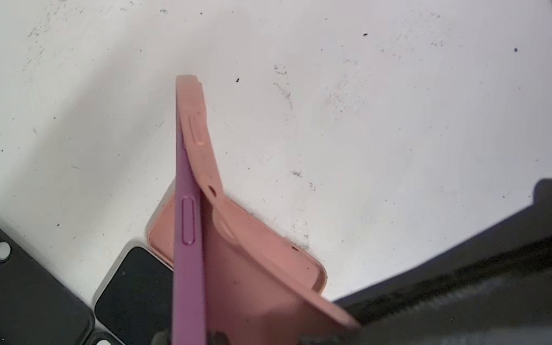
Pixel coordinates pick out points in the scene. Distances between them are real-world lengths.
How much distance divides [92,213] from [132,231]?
45 millimetres

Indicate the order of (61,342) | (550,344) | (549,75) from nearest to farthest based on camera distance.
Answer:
1. (550,344)
2. (61,342)
3. (549,75)

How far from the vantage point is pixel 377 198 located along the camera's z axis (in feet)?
1.163

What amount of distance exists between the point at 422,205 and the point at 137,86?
0.951 ft

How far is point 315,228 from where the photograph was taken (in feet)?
1.127

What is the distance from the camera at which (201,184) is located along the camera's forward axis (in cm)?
10.7

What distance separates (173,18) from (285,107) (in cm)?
15.7

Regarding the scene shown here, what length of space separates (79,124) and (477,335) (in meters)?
0.364

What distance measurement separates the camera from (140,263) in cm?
31.1

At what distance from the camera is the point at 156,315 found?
30.6 centimetres

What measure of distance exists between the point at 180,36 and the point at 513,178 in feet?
1.091

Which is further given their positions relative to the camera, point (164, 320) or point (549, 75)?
point (549, 75)

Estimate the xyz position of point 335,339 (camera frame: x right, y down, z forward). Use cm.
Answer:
(1.2, 3.6, 9.1)

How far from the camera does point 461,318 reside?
3.36 inches

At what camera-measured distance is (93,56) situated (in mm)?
361

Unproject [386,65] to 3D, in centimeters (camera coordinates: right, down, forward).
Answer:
(10.3, -9.9, 38.5)

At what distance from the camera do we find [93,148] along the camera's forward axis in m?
0.339

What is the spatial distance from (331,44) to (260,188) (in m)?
0.159

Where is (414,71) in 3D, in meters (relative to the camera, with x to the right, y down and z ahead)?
(0.128, -0.093, 0.385)

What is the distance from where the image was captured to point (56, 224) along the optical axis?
0.320m

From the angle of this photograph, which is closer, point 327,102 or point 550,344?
point 550,344

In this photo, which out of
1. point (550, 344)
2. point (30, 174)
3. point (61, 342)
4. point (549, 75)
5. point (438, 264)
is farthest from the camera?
point (549, 75)

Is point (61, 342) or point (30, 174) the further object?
point (30, 174)
